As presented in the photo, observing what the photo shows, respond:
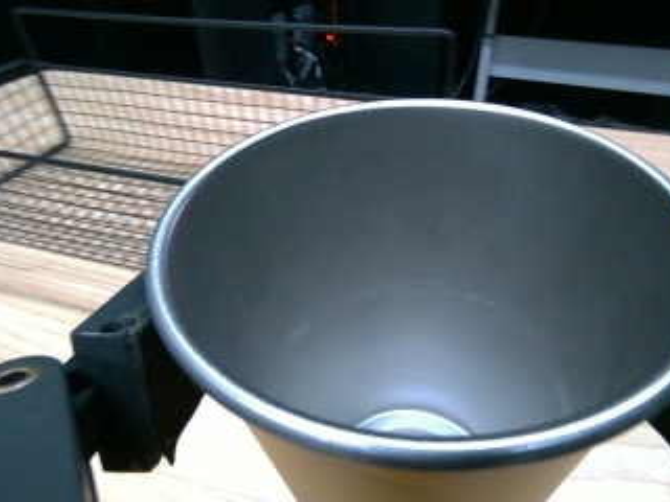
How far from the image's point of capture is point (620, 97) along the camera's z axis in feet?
5.935

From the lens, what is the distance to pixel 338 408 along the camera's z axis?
13.1cm

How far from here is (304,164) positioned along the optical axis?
9.7 centimetres

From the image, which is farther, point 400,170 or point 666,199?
point 400,170

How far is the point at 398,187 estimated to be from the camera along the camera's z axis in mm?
107

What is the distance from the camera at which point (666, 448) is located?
0.187 metres

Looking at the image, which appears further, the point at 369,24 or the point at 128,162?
the point at 369,24

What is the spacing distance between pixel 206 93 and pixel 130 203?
24.3 centimetres

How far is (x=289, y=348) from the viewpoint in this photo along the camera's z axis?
10.9 cm

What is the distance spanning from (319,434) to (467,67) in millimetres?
2028

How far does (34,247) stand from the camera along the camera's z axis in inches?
12.95

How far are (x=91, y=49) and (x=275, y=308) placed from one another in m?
1.555

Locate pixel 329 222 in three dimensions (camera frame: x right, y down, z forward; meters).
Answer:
(-0.001, -0.007, 0.106)

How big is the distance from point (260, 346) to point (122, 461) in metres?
0.032

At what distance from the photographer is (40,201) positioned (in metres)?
0.375

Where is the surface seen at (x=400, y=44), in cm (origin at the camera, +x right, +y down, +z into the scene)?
(24.2, -75.1, 163.7)

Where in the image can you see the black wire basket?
(51, 134)

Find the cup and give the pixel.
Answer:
(438, 291)

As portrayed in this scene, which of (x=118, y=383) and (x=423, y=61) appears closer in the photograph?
(x=118, y=383)
